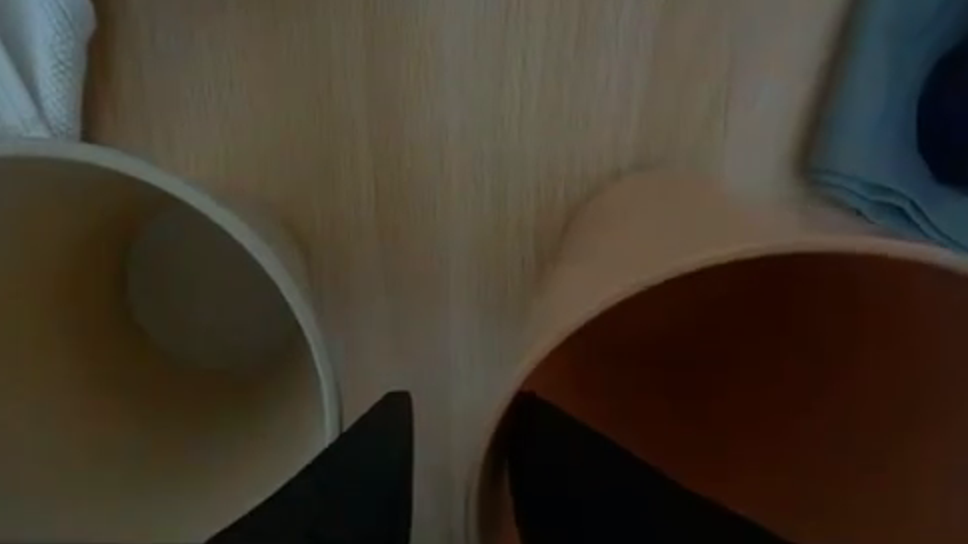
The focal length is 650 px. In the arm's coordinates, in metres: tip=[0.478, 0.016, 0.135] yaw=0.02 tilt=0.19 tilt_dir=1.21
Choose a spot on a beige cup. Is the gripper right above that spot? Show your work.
Beige cup: at (37, 393)
Spot straight below the gripper: (423, 323)
Offset right in the picture ≈ -0.083 m
Offset up in the picture ≈ 0.002 m
Picture right, in the arm's axes = (cos(yaw), sin(yaw)) = (cos(0.02), sin(0.02)) = (1.000, 0.020)
Picture up, in the arm's axes = (-sin(yaw), cos(yaw)) = (-0.020, 1.000)
Move = offset right × picture right + offset up × picture up = -0.083 × (1.000, 0.020) + 0.002 × (-0.020, 1.000) = (-0.083, 0.000) m
Goal = tip + move = (0.478, 0.016) + (-0.083, 0.000) = (0.395, 0.016) m
Distance to move = √((-0.083)² + 0.000²) = 0.083 m
Lined up (within 0.02 m)? 0.083 ≥ 0.02, so no
